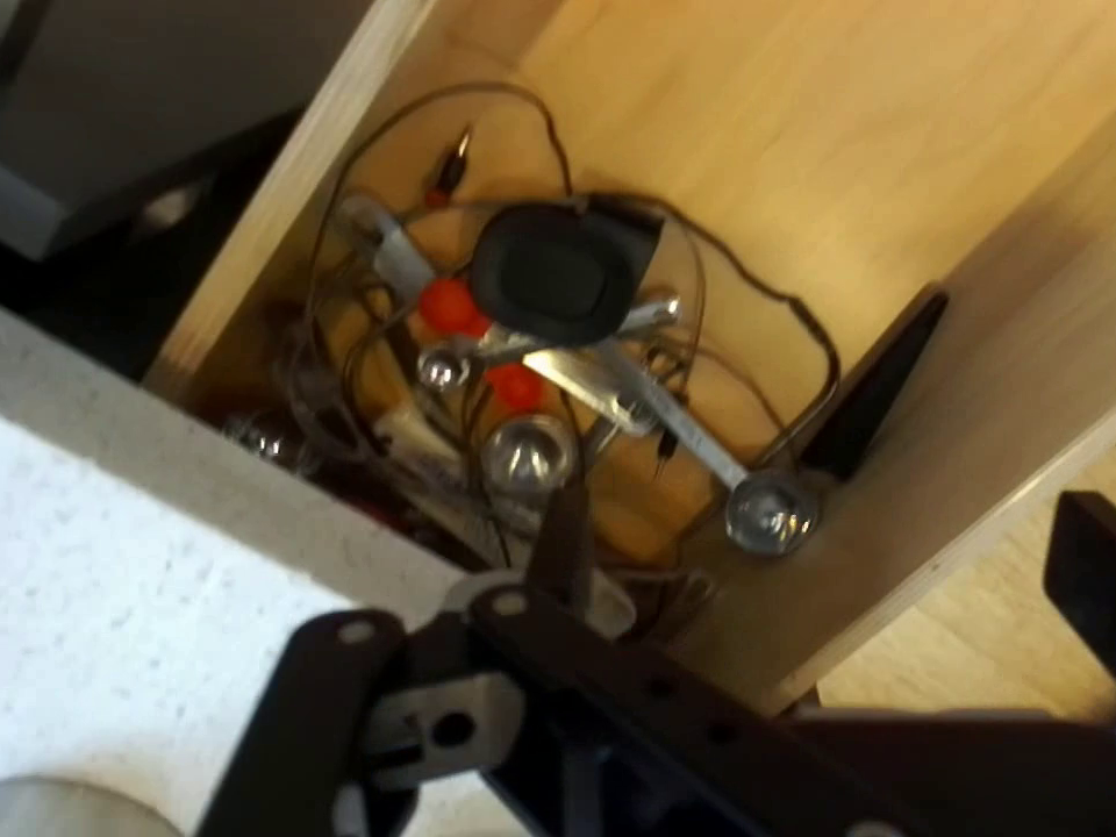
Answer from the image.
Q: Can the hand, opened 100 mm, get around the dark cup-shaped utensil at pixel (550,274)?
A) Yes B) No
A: A)
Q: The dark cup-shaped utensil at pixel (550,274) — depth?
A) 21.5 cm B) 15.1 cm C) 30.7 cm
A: C)
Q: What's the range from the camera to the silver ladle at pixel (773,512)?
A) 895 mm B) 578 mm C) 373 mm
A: C)
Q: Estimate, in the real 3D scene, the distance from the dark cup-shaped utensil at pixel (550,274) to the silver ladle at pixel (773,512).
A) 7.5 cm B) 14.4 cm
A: B)
